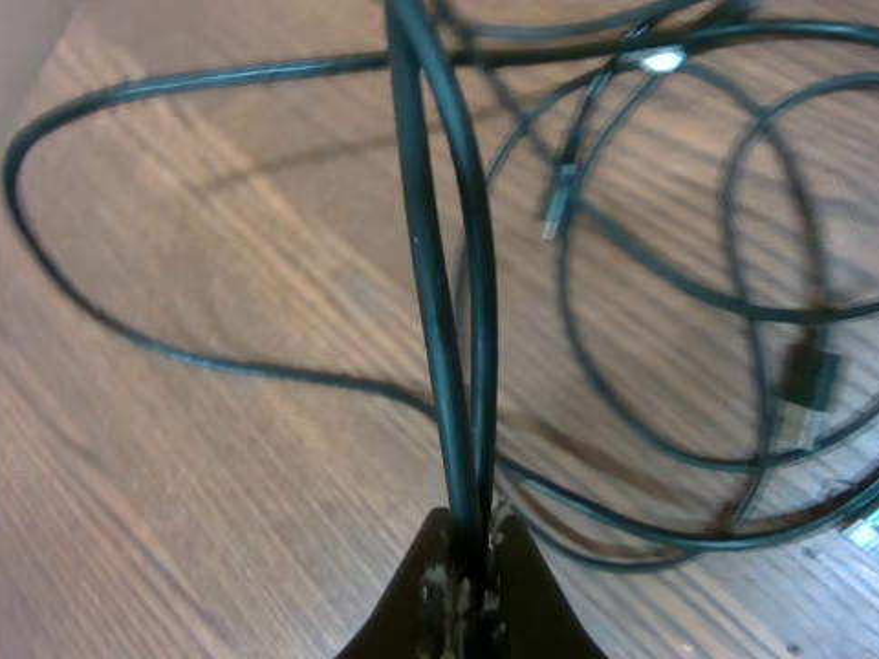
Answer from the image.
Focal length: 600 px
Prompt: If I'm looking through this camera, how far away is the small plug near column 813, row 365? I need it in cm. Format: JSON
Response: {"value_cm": 18.3}

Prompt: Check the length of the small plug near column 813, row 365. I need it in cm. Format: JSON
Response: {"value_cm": 3.4}

